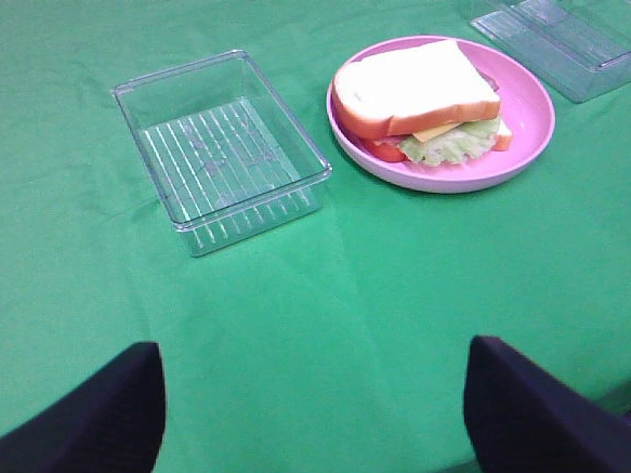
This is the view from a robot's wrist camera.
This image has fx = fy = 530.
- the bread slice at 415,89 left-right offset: Right 3.8 inches
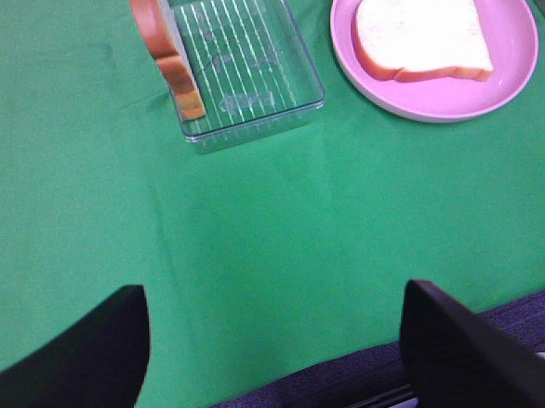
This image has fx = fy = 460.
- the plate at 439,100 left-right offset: Right 6.8 inches
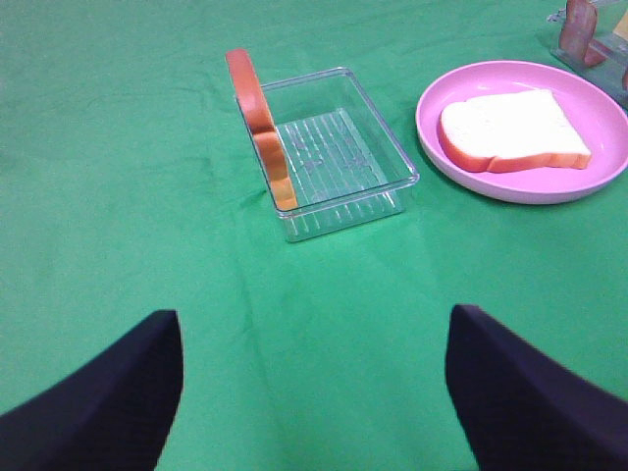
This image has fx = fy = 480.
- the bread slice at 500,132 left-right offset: Right 7.8 inches
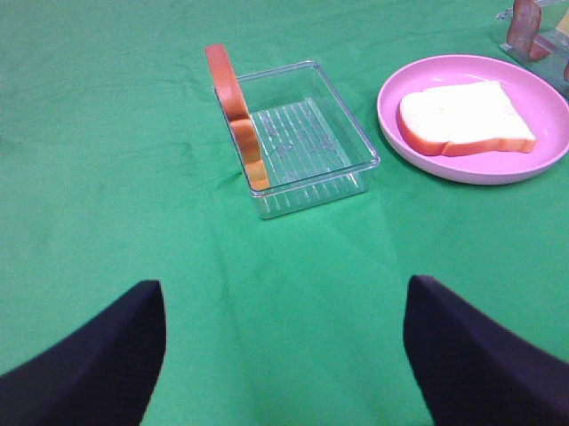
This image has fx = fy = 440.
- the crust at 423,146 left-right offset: Right 6.3 inches
